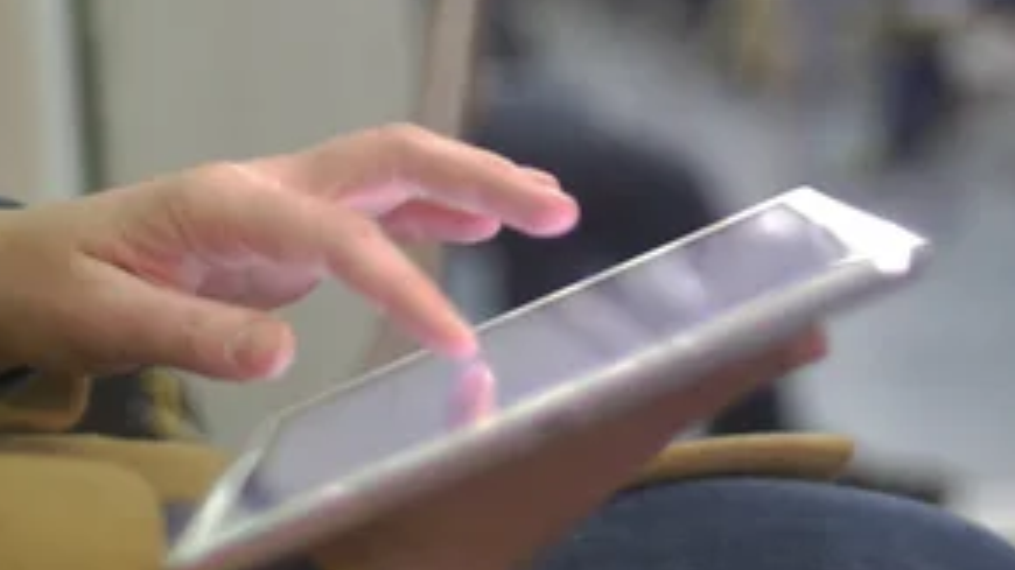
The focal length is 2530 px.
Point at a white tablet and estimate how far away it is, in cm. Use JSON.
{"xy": [537, 379], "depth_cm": 58.1}
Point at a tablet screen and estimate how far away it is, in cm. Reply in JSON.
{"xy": [544, 347], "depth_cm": 61.9}
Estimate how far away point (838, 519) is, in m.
0.770
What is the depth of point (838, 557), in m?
0.758
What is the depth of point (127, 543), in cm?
56.2
